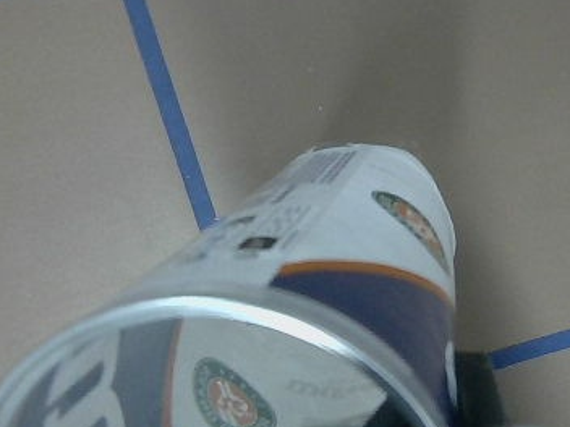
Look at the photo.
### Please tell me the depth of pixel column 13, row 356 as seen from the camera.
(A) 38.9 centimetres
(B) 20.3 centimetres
(A) 38.9 centimetres

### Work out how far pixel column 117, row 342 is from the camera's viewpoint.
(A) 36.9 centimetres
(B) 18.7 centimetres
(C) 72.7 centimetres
(B) 18.7 centimetres

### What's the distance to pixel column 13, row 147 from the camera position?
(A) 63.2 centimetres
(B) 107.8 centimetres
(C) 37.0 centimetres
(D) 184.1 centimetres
(C) 37.0 centimetres

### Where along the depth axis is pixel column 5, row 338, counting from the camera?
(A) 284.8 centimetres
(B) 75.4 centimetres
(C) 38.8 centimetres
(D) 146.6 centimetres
(C) 38.8 centimetres

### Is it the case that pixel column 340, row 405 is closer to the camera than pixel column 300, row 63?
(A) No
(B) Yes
(B) Yes

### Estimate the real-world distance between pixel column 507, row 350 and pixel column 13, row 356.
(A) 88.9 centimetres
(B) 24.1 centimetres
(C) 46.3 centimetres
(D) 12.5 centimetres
(B) 24.1 centimetres

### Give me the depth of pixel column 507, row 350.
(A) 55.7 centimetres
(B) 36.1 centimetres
(B) 36.1 centimetres

